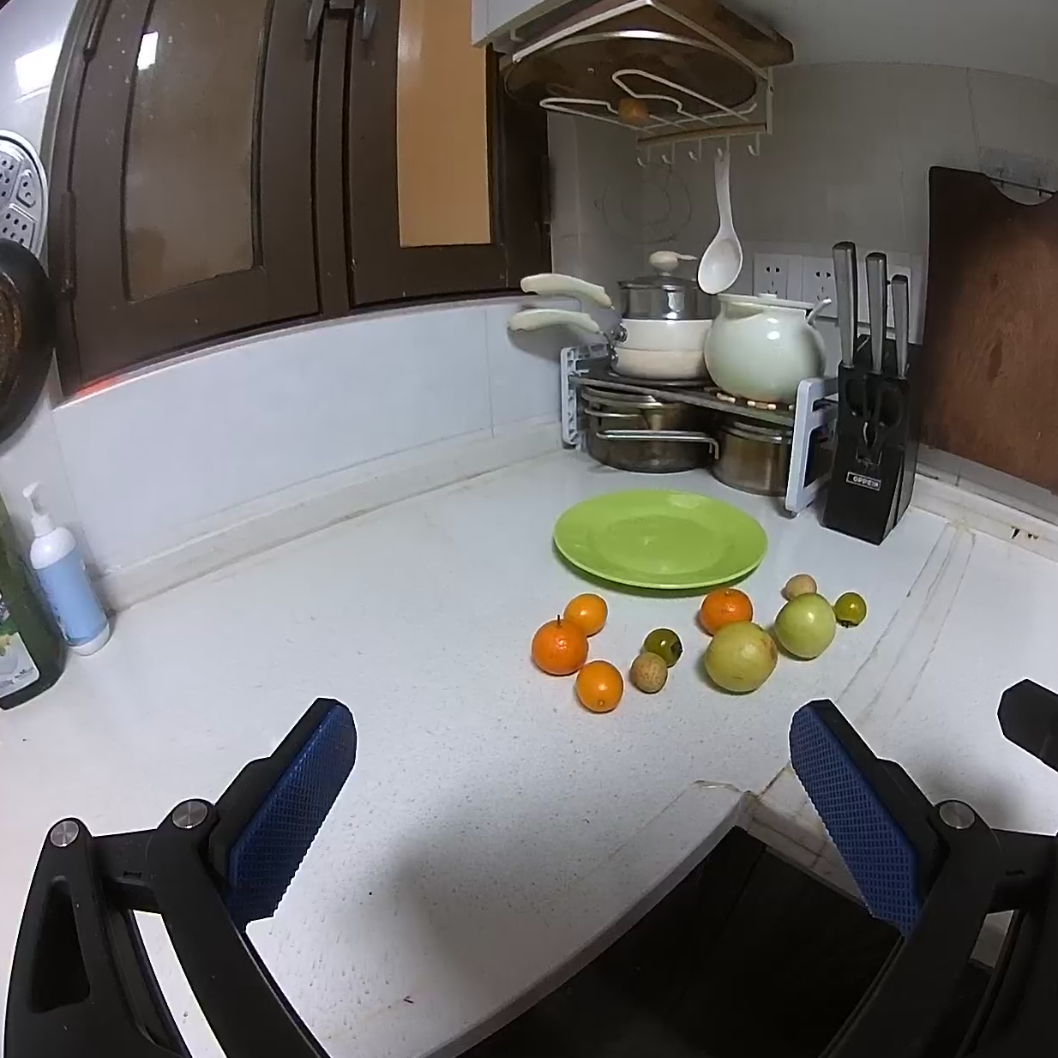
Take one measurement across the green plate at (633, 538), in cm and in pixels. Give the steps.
Actual size ~ 22.0 cm
Edges: (554, 533), (767, 546)
Apparent size = sqrt((767 - 554)**2 + (546 - 533)**2) = 213 px
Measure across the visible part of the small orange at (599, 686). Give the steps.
Actual size ~ 3.5 cm
Edges: (599, 660), (599, 712)
Apparent size = 712 - 660 = 52 px
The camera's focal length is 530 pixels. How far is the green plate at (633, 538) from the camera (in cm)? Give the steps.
Distance from the camera = focal length * actual size / apparent size = 530 * 22.0 / 213 = 54.7 cm
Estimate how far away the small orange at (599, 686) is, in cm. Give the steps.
Distance from the camera = focal length * actual size / apparent size = 530 * 3.5 / 52 = 35.7 cm
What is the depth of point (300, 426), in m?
0.568
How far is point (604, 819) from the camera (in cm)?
26.8
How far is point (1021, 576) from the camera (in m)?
0.466
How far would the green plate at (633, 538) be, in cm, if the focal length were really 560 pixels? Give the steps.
Distance from the camera = focal length * actual size / apparent size = 560 * 22.0 / 213 = 57.8 cm
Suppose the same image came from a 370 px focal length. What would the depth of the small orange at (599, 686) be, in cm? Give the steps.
Distance from the camera = focal length * actual size / apparent size = 370 * 3.5 / 52 = 24.9 cm
